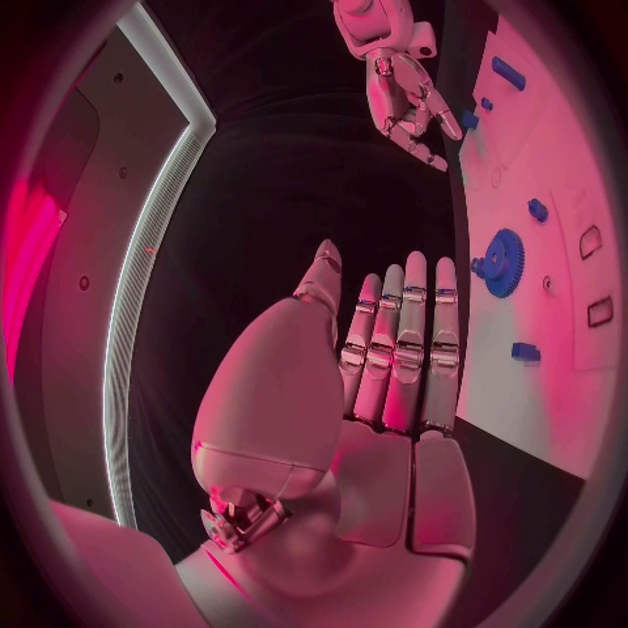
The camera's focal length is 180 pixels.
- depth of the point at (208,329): 62cm
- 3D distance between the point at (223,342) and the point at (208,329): 9cm
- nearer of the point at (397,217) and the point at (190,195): The point at (397,217)
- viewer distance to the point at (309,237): 57cm
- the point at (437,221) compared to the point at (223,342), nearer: The point at (437,221)
